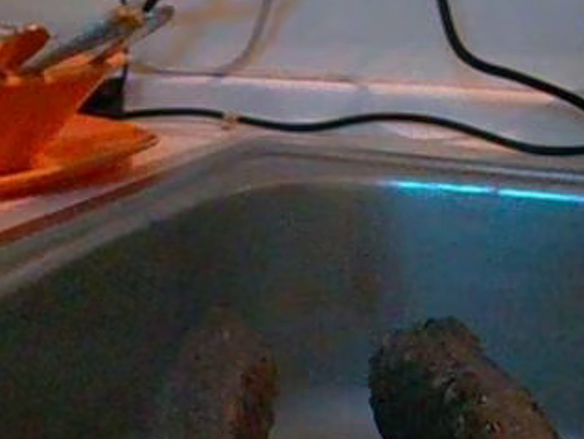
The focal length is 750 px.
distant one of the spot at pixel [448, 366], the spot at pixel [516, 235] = the spot at pixel [516, 235]
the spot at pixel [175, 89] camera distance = 589 millimetres
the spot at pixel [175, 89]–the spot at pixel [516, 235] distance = 297 millimetres
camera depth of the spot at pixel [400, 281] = 443 millimetres
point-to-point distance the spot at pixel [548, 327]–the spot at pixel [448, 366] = 366 millimetres
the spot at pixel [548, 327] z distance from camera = 421 millimetres
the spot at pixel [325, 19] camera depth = 536 millimetres
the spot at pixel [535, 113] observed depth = 482 millimetres
